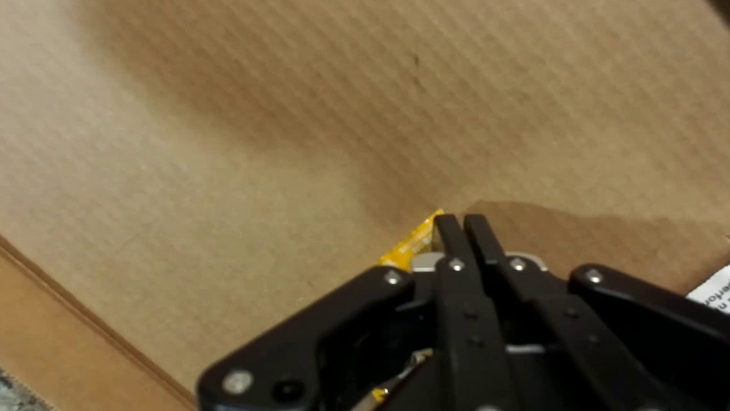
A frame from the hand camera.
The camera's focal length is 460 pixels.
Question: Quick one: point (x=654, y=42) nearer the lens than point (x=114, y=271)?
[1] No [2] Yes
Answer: [2]

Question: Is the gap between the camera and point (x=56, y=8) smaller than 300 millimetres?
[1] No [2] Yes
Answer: [2]

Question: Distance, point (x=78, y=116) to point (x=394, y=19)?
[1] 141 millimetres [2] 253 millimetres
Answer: [1]

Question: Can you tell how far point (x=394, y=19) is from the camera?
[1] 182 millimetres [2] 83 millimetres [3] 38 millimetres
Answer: [1]

